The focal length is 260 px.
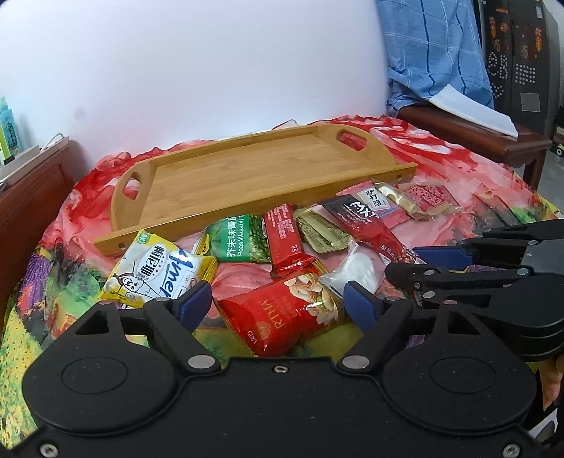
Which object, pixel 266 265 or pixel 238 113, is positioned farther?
pixel 238 113

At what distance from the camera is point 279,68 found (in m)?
0.629

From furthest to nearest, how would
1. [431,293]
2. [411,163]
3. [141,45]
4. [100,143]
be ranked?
1. [100,143]
2. [141,45]
3. [411,163]
4. [431,293]

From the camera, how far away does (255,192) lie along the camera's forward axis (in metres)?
0.305

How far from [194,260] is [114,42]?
0.656 m

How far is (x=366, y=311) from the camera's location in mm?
111

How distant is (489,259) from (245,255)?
0.195 metres

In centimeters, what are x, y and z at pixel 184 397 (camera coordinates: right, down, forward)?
(-2.1, 3.9, 4.6)

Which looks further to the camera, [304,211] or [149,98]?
[149,98]

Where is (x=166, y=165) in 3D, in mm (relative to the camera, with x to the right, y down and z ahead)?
(-206, -104, 440)

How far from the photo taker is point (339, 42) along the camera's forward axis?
2.046 feet

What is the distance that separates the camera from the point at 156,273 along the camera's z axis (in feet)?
0.611

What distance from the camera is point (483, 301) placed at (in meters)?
0.094

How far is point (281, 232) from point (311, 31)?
2.150ft

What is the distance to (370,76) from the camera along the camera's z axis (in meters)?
0.702

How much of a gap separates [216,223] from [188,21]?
0.598 meters

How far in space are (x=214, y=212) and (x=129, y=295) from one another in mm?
113

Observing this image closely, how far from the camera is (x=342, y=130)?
423 mm

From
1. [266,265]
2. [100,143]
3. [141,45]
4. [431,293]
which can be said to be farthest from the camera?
[100,143]

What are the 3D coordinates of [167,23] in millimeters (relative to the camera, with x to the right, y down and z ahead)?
(-283, -501, 477)

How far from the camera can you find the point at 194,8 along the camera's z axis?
477 millimetres

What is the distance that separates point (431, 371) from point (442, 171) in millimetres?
368
